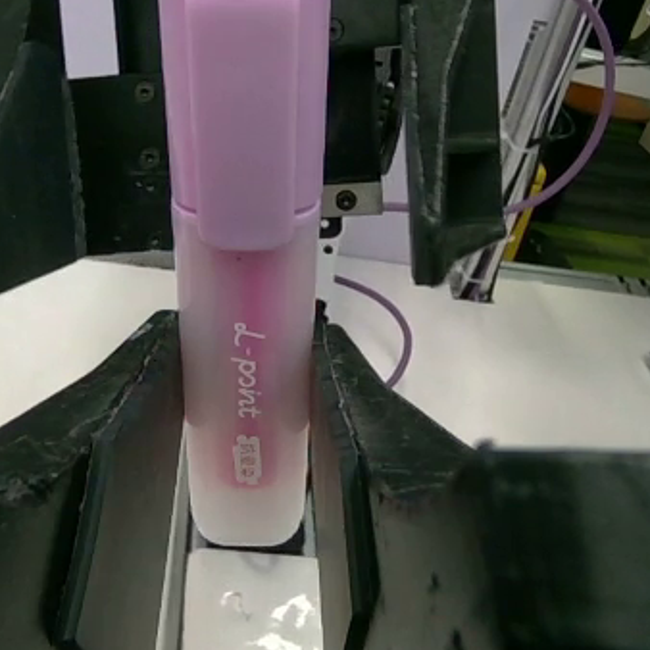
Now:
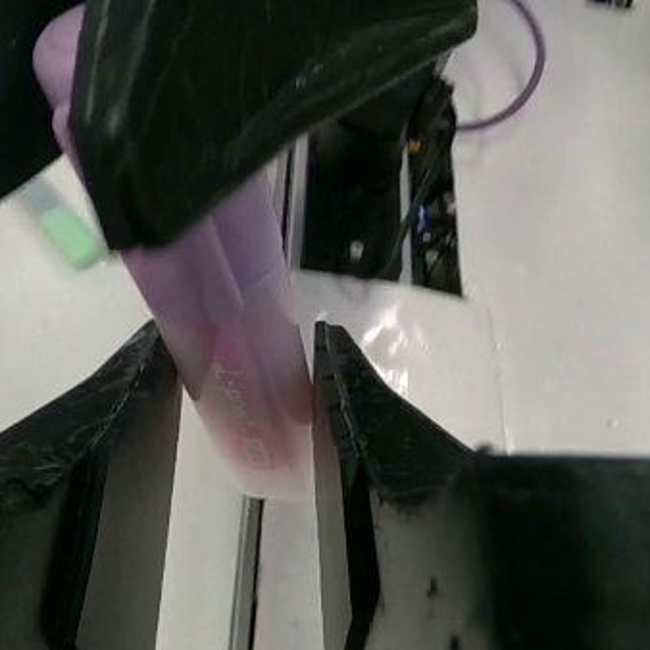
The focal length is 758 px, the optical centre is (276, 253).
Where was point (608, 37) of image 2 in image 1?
[475, 326]
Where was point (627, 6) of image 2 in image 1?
[488, 301]
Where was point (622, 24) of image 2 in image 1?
[485, 315]
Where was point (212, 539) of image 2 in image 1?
out of view
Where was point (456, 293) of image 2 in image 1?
hidden
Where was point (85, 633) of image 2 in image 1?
on the gripper
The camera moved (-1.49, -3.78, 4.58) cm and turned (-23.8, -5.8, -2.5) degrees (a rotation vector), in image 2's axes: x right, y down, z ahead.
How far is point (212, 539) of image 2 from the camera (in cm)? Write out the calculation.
Same point in image 1: out of view, so can't triangulate
Depth ~ 41.9 cm
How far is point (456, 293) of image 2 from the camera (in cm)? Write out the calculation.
Same point in image 1: hidden, so can't triangulate
Depth ~ 53.3 cm
